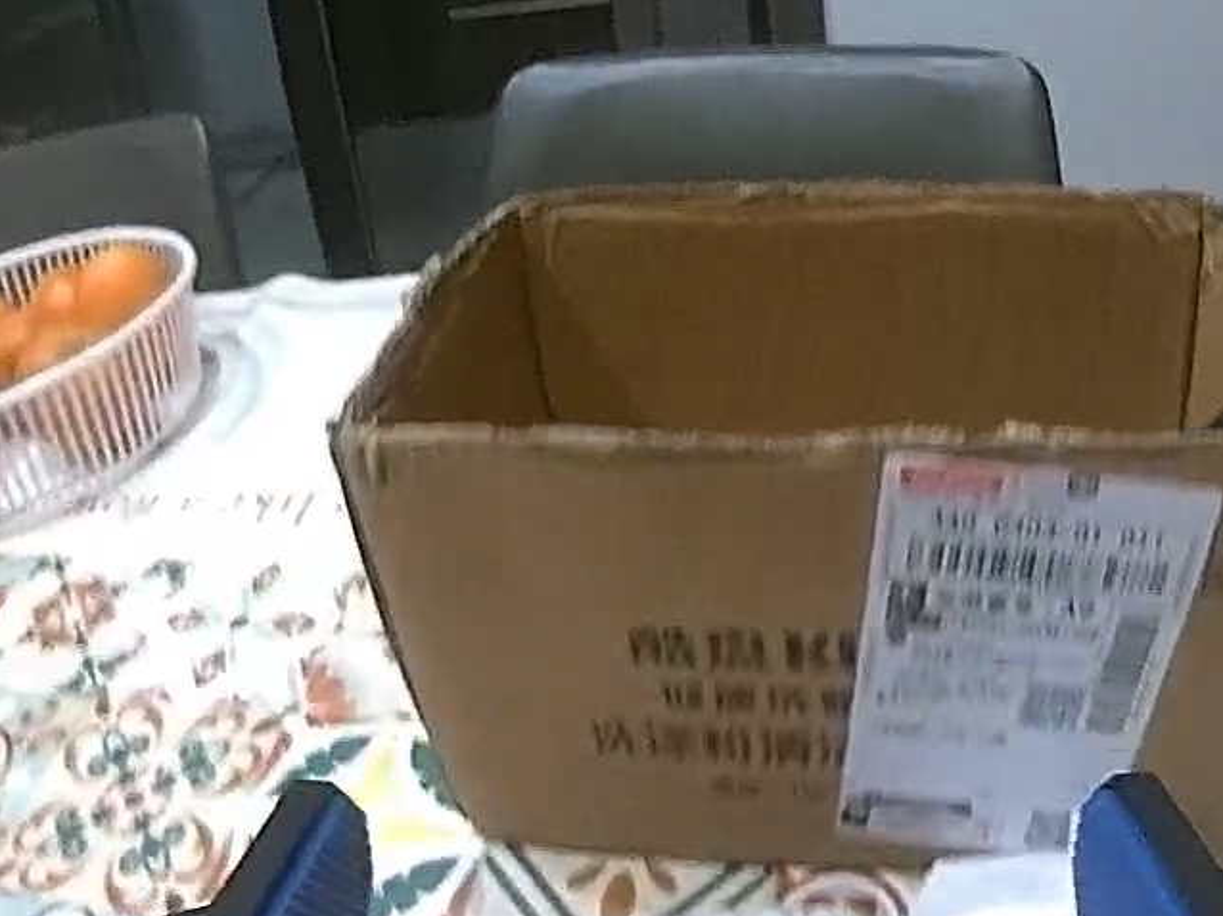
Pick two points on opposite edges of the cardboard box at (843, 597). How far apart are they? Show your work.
Actual span: about 20.1 cm
Edge pixels: (843, 186), (843, 861)
Span in the image = 861 - 186 = 675 px
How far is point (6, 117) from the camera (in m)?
1.675
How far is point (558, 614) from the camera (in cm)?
27.8
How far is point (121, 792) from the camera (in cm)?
36.9
